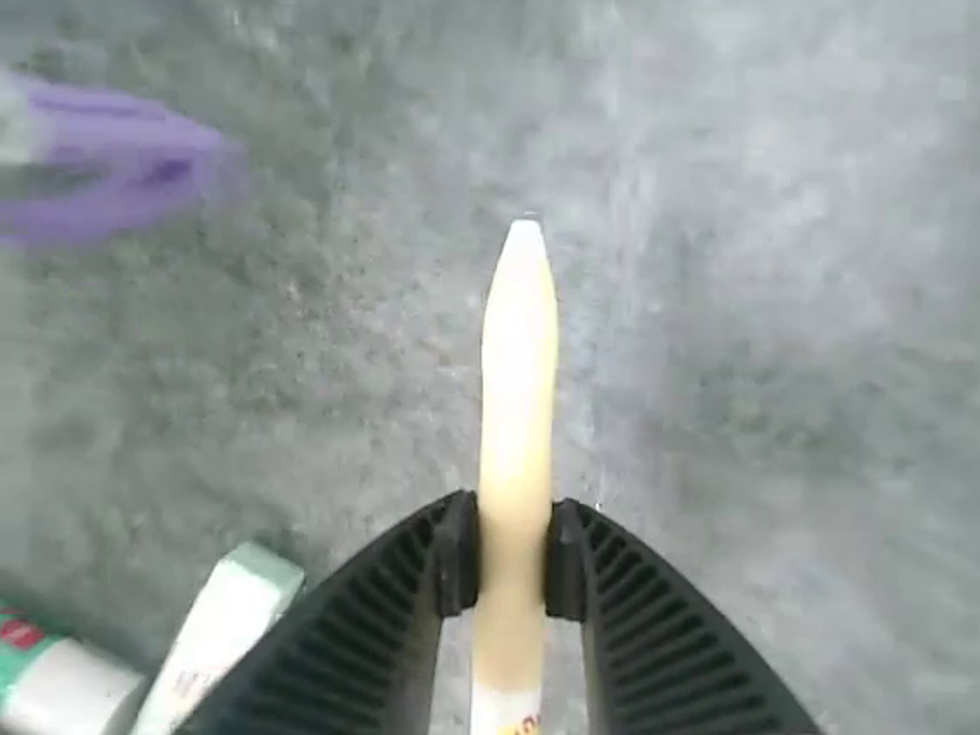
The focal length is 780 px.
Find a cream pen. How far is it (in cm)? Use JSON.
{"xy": [518, 368], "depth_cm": 12.2}
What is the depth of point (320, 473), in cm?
17.9
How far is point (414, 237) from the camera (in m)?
0.173
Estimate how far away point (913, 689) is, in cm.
18.5
